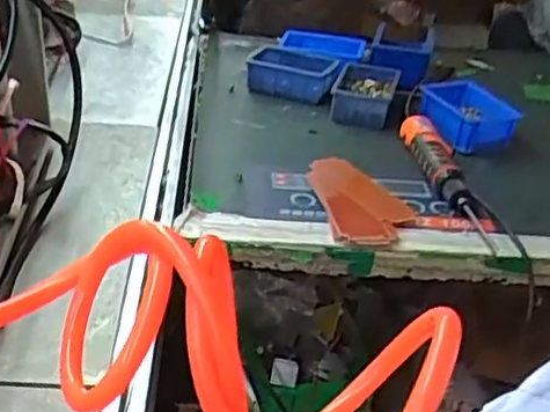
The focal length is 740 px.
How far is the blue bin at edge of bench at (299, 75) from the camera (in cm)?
125.4
